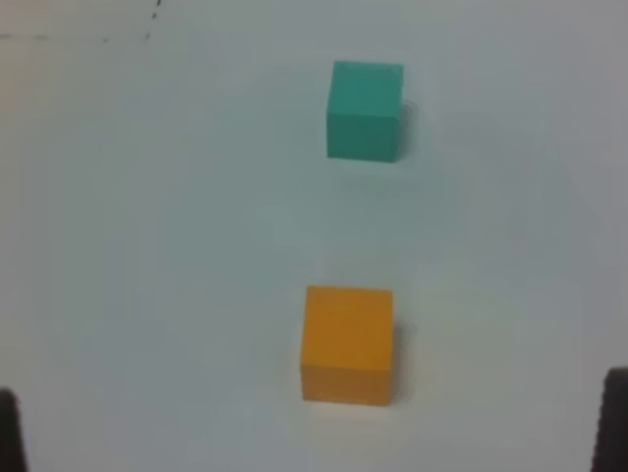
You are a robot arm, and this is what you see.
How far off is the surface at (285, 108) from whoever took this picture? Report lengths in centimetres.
The surface at (285, 108) sits about 49.3cm away.
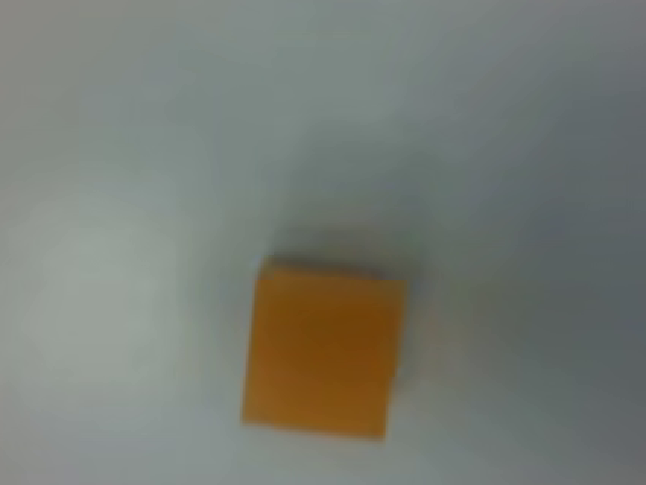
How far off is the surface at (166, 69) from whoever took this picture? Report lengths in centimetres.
The surface at (166, 69) sits about 28.2cm away.
